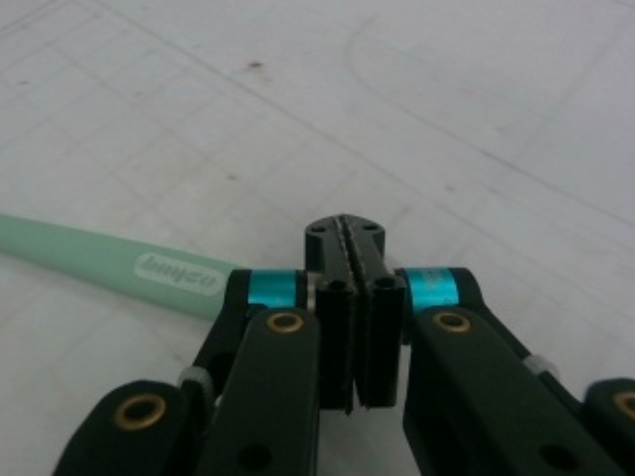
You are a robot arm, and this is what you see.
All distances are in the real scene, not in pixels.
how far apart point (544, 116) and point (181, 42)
The straight-line distance between point (544, 116) and point (181, 42) is 13.4 centimetres.
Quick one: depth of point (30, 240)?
In this image, the depth of point (30, 240) is roughly 11.7 centimetres.
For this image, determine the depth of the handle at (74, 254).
Seen from the camera, the handle at (74, 254) lies at a depth of 11.5 centimetres.
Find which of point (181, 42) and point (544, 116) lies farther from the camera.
Of the pair point (181, 42) and point (544, 116), the one farther out is point (181, 42).
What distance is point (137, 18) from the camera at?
Point (137, 18) is at a depth of 17.5 centimetres.
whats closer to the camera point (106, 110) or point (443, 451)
In the depth comparison of point (106, 110) and point (443, 451), the closer one is point (443, 451).
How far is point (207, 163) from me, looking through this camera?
As far as I can tell, point (207, 163) is 13.3 centimetres from the camera.
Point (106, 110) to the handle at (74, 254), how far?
As the crow flies, point (106, 110) to the handle at (74, 254) is 6.0 centimetres.
